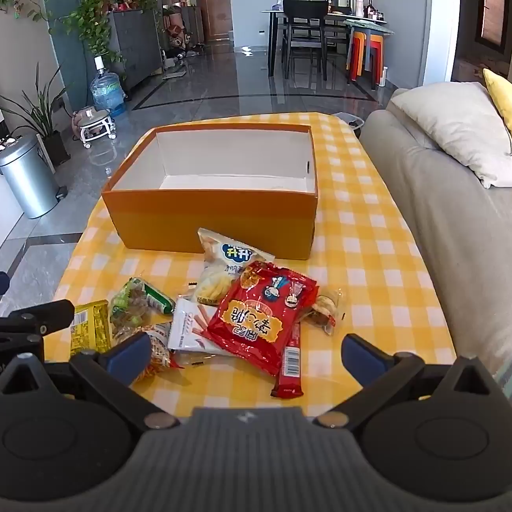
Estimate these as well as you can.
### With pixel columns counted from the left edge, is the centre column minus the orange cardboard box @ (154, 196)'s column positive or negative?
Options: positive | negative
positive

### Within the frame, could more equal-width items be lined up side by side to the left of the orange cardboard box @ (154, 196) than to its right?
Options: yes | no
no

